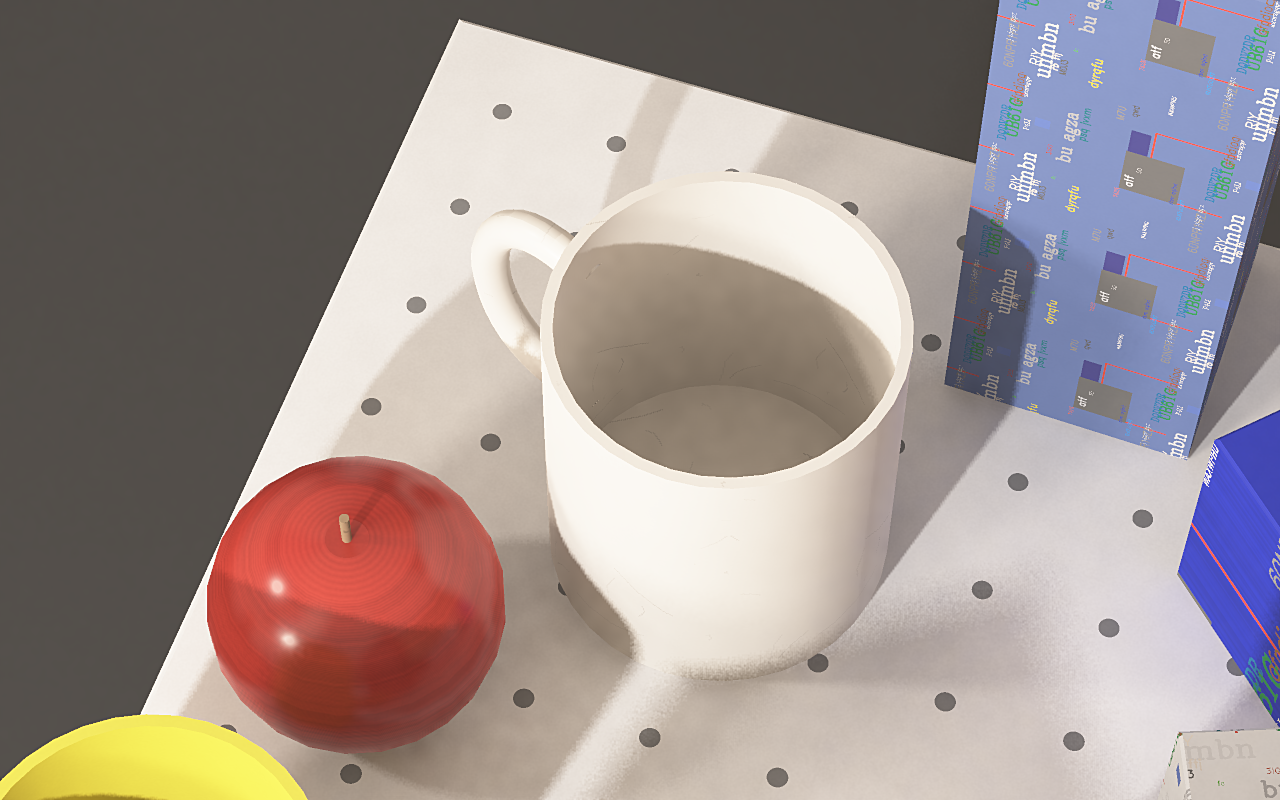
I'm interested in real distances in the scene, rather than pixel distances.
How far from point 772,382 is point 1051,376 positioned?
7.5cm

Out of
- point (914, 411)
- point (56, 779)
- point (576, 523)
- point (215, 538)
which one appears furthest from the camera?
point (215, 538)

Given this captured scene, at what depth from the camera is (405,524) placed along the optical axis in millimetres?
867

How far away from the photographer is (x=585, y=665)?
92.3 centimetres

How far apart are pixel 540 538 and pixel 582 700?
49mm

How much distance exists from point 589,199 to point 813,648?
0.509 ft

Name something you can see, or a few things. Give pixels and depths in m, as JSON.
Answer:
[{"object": "mug", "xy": [713, 384], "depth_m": 0.961}]

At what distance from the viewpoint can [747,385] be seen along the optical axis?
96.0 cm

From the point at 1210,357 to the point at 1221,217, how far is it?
6.2 centimetres

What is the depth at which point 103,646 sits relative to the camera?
63.34 inches

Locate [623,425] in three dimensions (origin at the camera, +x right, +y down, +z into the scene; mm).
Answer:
(-4, 7, 955)

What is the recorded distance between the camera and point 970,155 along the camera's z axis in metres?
1.75

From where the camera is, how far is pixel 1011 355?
94.1cm

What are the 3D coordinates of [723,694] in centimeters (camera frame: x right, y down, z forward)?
(2.2, 7.6, 91.8)

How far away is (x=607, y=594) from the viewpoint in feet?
2.96

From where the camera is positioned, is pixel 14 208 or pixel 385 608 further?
pixel 14 208

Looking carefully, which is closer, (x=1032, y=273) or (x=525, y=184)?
(x=1032, y=273)

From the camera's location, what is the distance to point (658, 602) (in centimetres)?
88.9
